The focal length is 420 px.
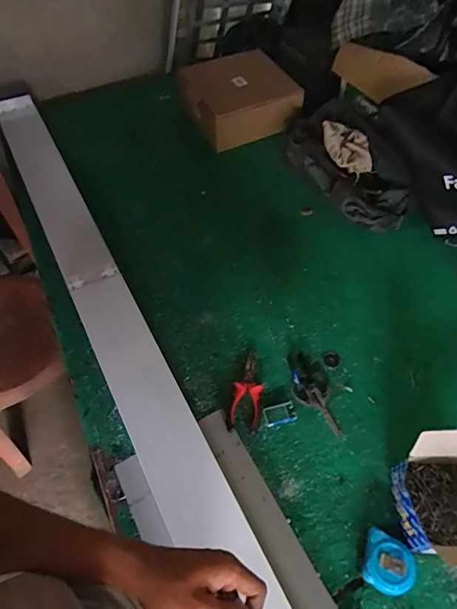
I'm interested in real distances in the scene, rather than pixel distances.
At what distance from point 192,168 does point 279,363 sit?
67.9cm

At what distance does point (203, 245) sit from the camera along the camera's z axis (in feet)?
3.165

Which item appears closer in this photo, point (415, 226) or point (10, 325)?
point (415, 226)

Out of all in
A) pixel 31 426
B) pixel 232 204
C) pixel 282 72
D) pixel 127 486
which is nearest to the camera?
pixel 127 486

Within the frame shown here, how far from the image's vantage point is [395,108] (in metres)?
0.885

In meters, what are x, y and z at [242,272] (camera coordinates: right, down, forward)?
(0.030, -0.069, 0.915)

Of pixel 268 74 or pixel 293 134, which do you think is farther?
pixel 268 74

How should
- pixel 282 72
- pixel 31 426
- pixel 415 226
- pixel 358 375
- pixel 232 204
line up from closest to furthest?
pixel 358 375 → pixel 415 226 → pixel 232 204 → pixel 282 72 → pixel 31 426

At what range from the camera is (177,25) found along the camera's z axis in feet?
4.258

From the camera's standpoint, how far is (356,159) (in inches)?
38.12

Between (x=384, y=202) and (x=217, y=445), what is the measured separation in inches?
24.93

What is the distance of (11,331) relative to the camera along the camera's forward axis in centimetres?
109.4

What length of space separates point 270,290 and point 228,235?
7.19 inches

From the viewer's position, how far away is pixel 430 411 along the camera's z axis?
0.730 meters

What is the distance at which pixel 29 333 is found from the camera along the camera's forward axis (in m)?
1.061

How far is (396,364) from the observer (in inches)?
30.68

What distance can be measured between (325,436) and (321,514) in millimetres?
119

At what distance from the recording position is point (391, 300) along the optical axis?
85.0 centimetres

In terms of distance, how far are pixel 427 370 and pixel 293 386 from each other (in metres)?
0.247

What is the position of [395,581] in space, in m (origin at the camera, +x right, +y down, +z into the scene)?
(0.226, 0.376, 0.575)

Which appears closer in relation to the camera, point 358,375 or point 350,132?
point 358,375

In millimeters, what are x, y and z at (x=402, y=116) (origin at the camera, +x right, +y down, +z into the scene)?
(366, -395, 890)

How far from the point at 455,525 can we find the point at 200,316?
1.756 feet
